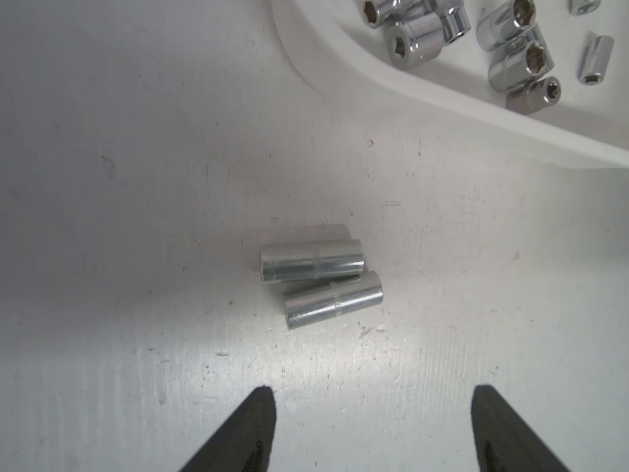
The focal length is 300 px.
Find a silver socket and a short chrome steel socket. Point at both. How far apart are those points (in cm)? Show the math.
Silver socket: pixel (595, 64), depth ≈ 20.4 cm
Short chrome steel socket: pixel (509, 20), depth ≈ 16.3 cm
Gap across the image ≈ 8.0 cm
Depth gap = 20.4 - 16.3 = 4.1 cm
Straight-line distance = √(gap across the image² + depth gap²) = √(8.0² + 4.1²) = 9.0 cm
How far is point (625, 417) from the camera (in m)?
0.255
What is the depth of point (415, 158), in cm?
16.7
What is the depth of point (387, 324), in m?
0.169
